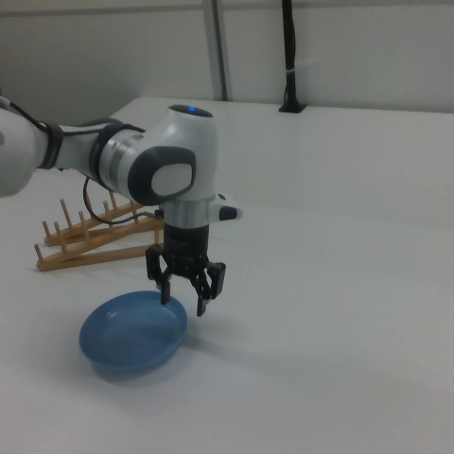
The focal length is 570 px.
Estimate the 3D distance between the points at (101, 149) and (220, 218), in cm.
21.7
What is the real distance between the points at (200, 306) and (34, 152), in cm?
42.3
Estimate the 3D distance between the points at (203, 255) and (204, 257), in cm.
0.6
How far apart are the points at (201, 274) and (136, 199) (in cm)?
22.9
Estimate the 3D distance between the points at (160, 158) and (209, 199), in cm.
13.4
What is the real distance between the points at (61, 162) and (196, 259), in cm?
26.7
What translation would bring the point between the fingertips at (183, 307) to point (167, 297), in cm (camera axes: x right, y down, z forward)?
-2.8, -1.6, 1.4
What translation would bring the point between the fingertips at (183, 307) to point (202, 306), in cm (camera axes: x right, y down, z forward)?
3.5, -0.6, -3.0
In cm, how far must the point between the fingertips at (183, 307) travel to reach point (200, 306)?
4.7
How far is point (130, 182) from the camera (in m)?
0.785
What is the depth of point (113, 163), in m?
0.802
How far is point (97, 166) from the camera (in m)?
0.830
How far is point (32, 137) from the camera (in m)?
0.664
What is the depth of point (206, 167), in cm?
85.9
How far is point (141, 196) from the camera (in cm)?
79.6
